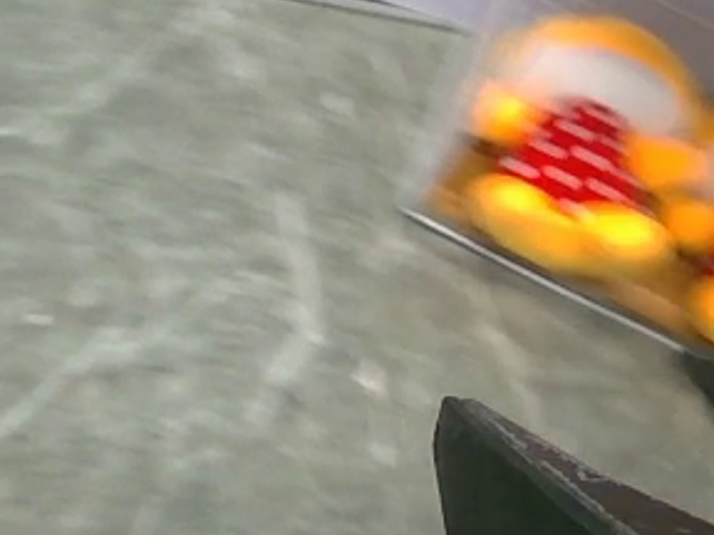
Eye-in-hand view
* **nearer of the spot at (509, 533) and the spot at (452, 172):** the spot at (509, 533)
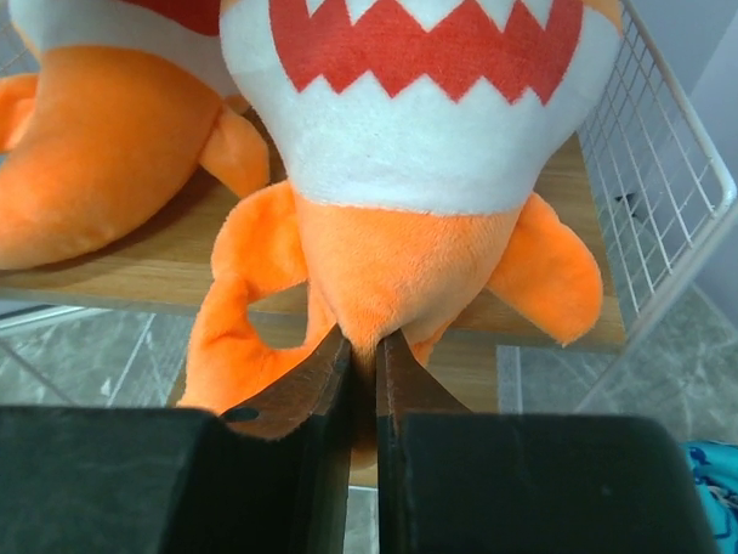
* **nearer of the spot at (423, 50) and the spot at (203, 286):** the spot at (423, 50)
